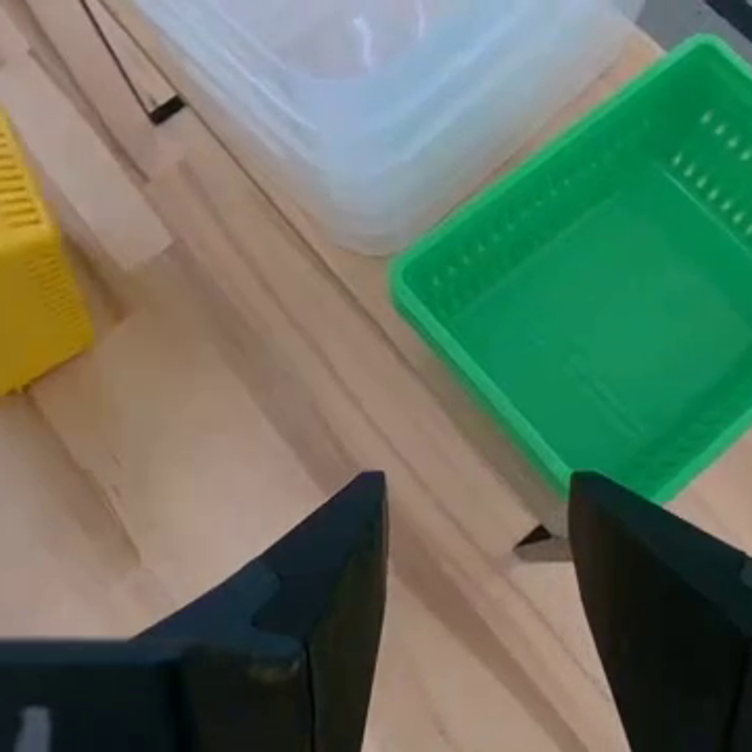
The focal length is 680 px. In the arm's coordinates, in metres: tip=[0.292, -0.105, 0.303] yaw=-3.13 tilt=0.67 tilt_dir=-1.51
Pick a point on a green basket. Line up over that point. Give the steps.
Green basket: pixel (669, 295)
Spot straight below the gripper: (461, 569)
Offset right in the picture: about 0.083 m
Offset up in the picture: about 0.102 m
Picture right, in the arm's axes = (cos(yaw), sin(yaw)) = (cos(-3.13), sin(-3.13)) = (-1.000, -0.012)
Picture up, in the arm's axes = (-sin(yaw), cos(yaw)) = (0.012, -1.000)
Move = offset right * picture right + offset up * picture up = 0.083 * (-1.000, -0.012) + 0.102 * (0.012, -1.000) = (-0.082, -0.103) m
Target = tip + move = (0.292, -0.105) + (-0.082, -0.103) = (0.210, -0.208) m
Distance to move = sqrt((-0.082)^2 + (-0.103)^2) = 0.132 m
Lined up before the move (within 0.02 m)? 0.132 >= 0.02, so no
